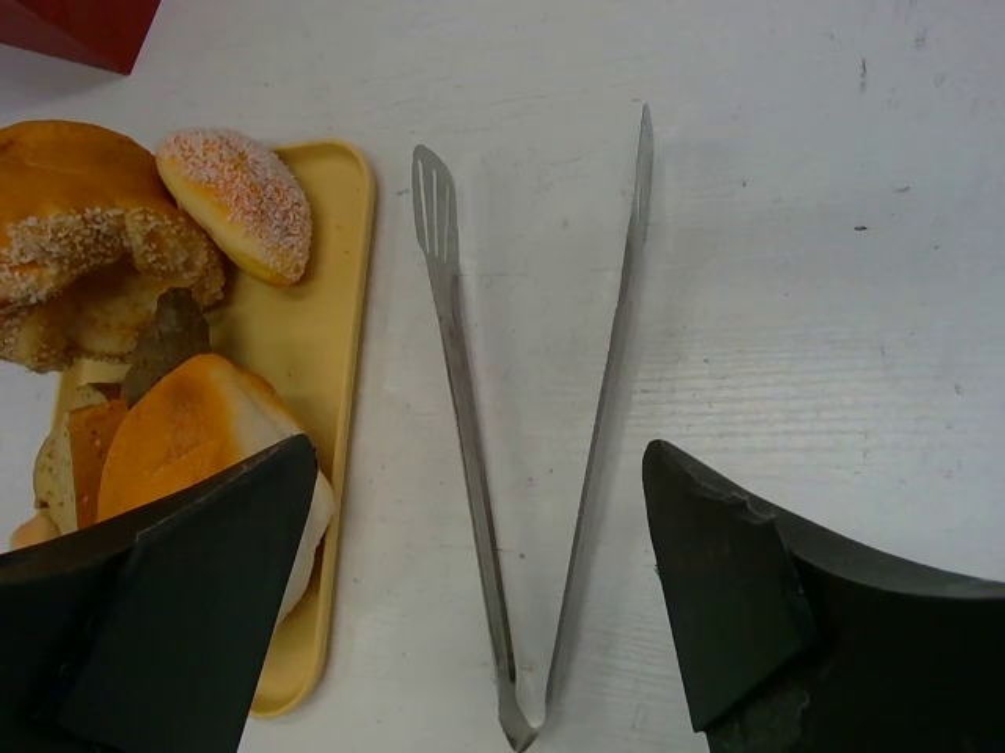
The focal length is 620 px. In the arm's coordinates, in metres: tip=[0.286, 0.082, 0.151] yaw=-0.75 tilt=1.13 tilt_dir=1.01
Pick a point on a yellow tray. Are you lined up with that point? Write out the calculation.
Yellow tray: at (294, 336)
Spot straight below the gripper: (600, 482)
Gap right in the picture ≈ -0.169 m
Gap up in the picture ≈ 0.082 m
Picture right, in the arm's axes = (cos(yaw), sin(yaw)) = (cos(-0.75), sin(-0.75)) = (0.732, -0.682)
Picture up, in the arm's axes = (-sin(yaw), cos(yaw)) = (0.682, 0.732)
Move = gap right · picture right + gap up · picture up = -0.169 · (0.732, -0.682) + 0.082 · (0.682, 0.732) = (-0.068, 0.175) m
Goal = tip + move = (0.286, 0.082) + (-0.068, 0.175) = (0.218, 0.257) m
Length of the move = √((-0.068)² + 0.175²) = 0.188 m
Lined up (within 0.02 m)? 0.188 ≥ 0.02, so no
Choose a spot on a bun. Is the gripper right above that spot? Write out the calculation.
Bun: at (225, 176)
Spot straight below the gripper: (600, 482)
Gap right in the picture ≈ -0.169 m
Gap up in the picture ≈ 0.147 m
Picture right, in the arm's axes = (cos(yaw), sin(yaw)) = (cos(-0.75), sin(-0.75)) = (0.732, -0.682)
Picture up, in the arm's axes = (-sin(yaw), cos(yaw)) = (0.682, 0.732)
Move = gap right · picture right + gap up · picture up = -0.169 · (0.732, -0.682) + 0.147 · (0.682, 0.732) = (-0.023, 0.223) m
Goal = tip + move = (0.286, 0.082) + (-0.023, 0.223) = (0.263, 0.305) m
Length of the move = √((-0.023)² + 0.223²) = 0.224 m
Lined up (within 0.02 m)? 0.224 ≥ 0.02, so no
